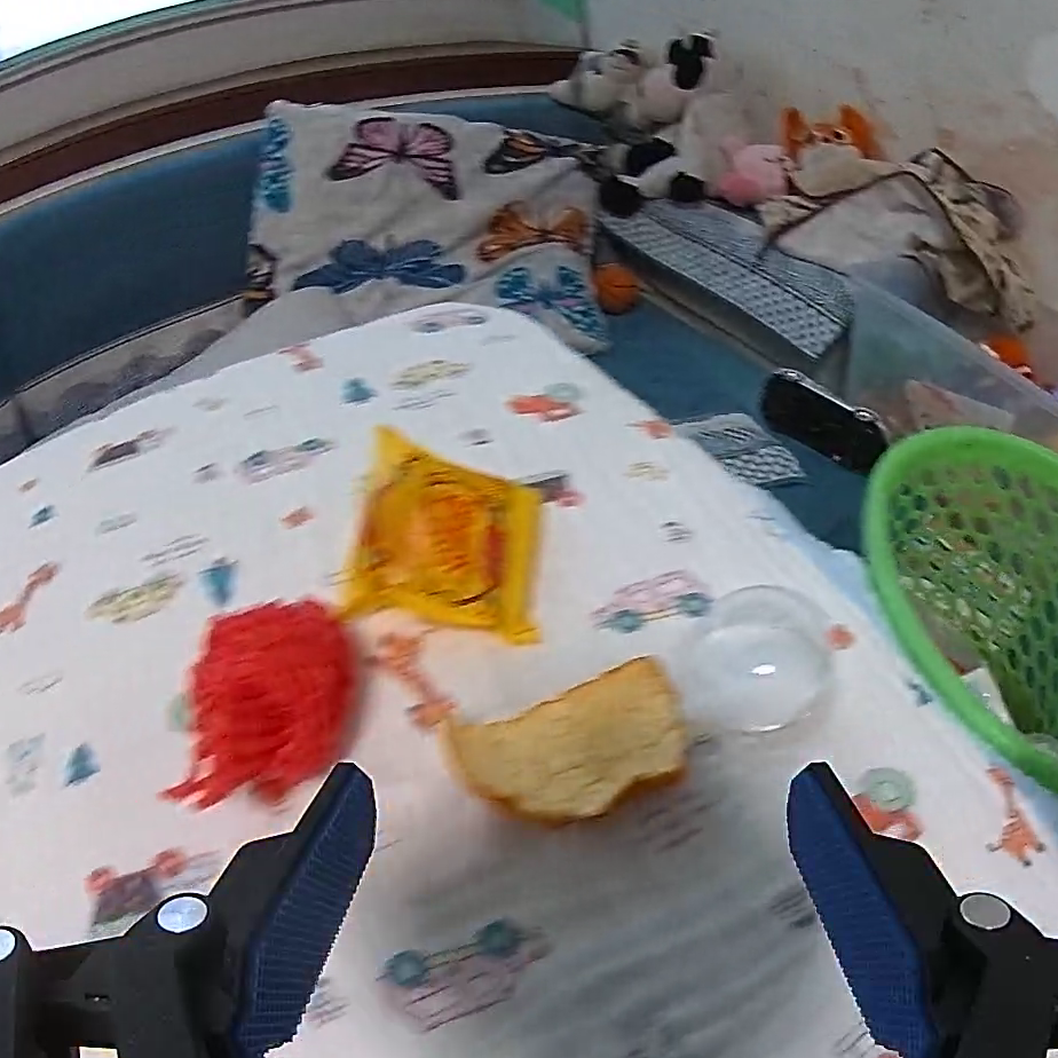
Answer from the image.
Question: Which half of a mirrored copy of this photo contains the red fringed tuft, left or right?
Answer: right

Question: Held up as a printed transparency and seen from its reverse side, which side of the red fringed tuft would the yellow snack packet at <452, 536> be on, left or right?
Answer: left

